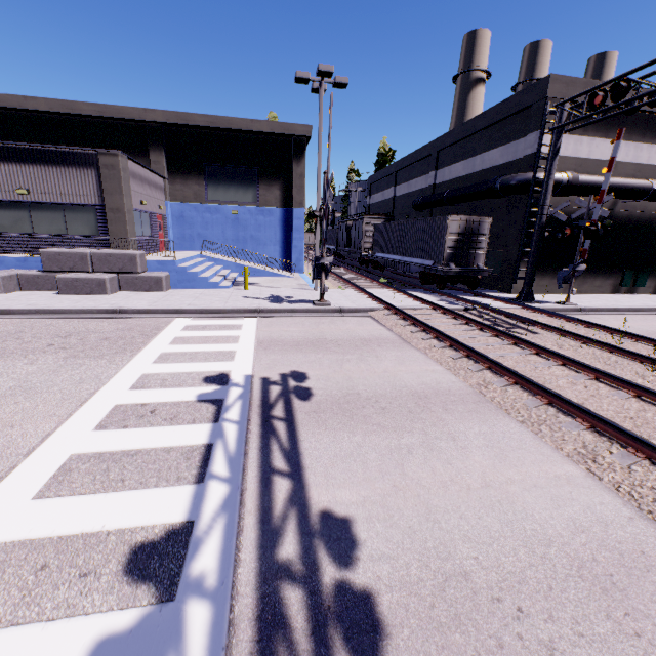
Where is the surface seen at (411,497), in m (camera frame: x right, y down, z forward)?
(1.02, 2.06, 3.99)

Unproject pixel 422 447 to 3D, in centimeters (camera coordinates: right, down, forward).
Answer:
(144, 181, 497)

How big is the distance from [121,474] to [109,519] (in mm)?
744

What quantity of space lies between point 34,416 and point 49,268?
41.0 ft

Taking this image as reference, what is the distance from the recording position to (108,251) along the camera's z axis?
1479 cm

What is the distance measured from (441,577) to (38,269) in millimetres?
19708

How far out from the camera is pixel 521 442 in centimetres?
520

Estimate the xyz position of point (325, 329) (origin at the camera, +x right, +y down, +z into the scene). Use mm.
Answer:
(-88, 53, 11211)

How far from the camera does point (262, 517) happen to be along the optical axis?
3633mm

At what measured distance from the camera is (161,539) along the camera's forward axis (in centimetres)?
332

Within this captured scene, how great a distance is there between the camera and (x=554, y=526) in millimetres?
3656

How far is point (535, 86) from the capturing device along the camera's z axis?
669 inches

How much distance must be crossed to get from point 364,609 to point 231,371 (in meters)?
5.51

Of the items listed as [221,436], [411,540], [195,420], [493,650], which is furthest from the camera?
[195,420]

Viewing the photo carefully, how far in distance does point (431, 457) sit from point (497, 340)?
665 cm

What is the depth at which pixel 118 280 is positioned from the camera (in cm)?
1520

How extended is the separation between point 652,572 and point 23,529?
629 centimetres

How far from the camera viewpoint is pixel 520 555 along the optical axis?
3.30 metres

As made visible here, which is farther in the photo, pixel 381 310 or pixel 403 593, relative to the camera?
pixel 381 310

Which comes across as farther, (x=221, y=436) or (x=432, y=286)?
(x=432, y=286)

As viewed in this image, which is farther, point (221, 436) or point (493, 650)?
point (221, 436)

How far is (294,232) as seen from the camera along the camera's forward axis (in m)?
26.1

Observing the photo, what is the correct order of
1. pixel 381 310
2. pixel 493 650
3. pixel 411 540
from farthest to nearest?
pixel 381 310, pixel 411 540, pixel 493 650
